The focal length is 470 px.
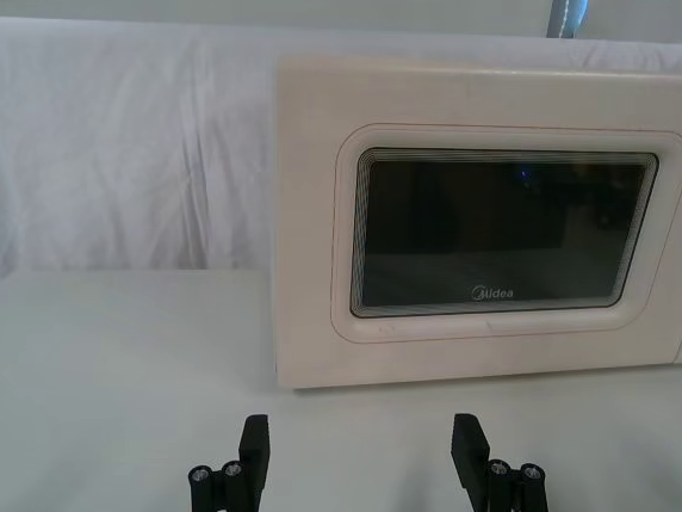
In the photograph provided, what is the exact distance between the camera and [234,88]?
63.1cm

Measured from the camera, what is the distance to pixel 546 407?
0.377 m

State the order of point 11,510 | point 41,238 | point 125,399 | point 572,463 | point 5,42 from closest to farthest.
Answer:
point 11,510 < point 572,463 < point 125,399 < point 5,42 < point 41,238

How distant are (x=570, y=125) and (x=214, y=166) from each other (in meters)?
0.476

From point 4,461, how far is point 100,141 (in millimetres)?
447

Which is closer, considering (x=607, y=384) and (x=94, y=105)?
(x=607, y=384)

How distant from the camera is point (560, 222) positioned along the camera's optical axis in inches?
14.23

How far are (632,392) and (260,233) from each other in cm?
50.0

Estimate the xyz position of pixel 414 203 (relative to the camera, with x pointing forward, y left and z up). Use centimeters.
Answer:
(33.5, -5.1, 3.7)

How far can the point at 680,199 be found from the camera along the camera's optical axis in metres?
0.366

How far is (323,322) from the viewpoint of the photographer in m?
0.351

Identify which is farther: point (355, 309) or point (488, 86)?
point (355, 309)

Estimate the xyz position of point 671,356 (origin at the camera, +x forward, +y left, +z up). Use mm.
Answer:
(429, -301, -91)

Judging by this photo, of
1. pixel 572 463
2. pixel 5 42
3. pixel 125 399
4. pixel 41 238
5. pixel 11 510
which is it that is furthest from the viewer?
pixel 41 238

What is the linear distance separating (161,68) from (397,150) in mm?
439

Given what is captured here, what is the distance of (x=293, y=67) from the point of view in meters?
0.282

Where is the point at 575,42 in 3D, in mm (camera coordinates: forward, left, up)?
(660, -324, 295)

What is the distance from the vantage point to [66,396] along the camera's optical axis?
1.243 ft

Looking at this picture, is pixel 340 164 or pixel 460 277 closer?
pixel 340 164

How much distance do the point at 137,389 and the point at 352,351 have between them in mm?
187

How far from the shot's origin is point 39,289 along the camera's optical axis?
56.3 cm

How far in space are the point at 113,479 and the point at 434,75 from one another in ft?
1.089

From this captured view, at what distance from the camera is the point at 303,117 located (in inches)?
11.52
